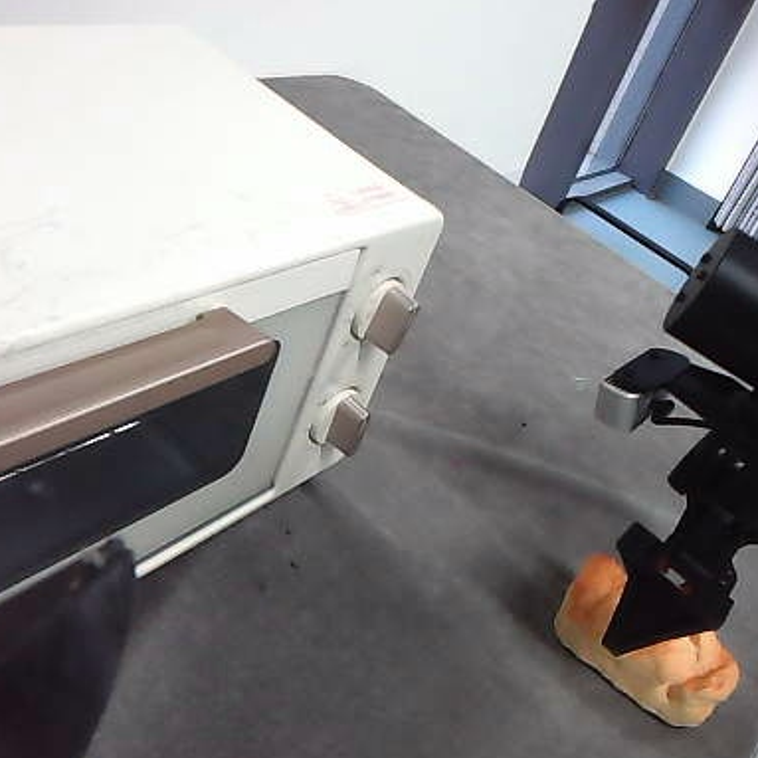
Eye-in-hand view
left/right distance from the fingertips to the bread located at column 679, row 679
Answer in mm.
118 mm right
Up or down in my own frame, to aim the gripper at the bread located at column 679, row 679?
down
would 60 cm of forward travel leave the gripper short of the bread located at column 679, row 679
no
